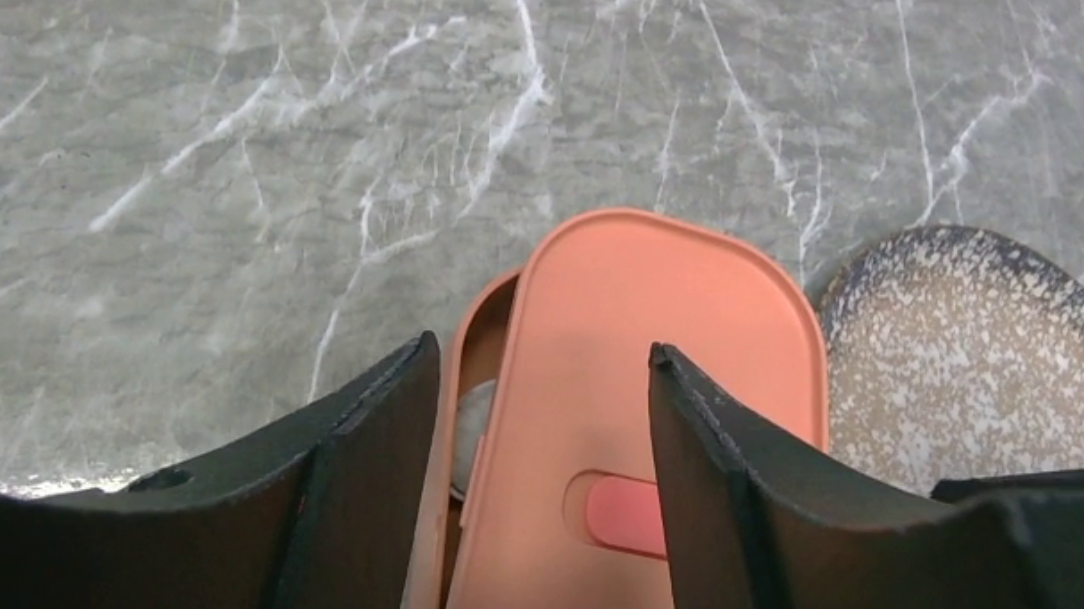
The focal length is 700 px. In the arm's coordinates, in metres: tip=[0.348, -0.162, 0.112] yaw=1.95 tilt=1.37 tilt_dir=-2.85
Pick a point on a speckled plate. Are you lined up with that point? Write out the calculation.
Speckled plate: at (977, 365)
Spot straight below the gripper: (486, 404)
Error right in the picture ~ 0.253 m
Error up in the picture ~ 0.063 m
Picture right, in the arm's axes = (cos(yaw), sin(yaw)) = (cos(1.95), sin(1.95)) = (-0.370, 0.929)
Picture up, in the arm's axes = (-sin(yaw), cos(yaw)) = (-0.929, -0.370)
Move = error right * picture right + error up * picture up = 0.253 * (-0.370, 0.929) + 0.063 * (-0.929, -0.370) = (-0.152, 0.212) m
New position = tip + move = (0.348, -0.162) + (-0.152, 0.212) = (0.196, 0.050) m
Length of the move = sqrt((-0.152)**2 + 0.212**2) = 0.261 m
Lined up (within 0.02 m)? 0.261 >= 0.02, so no
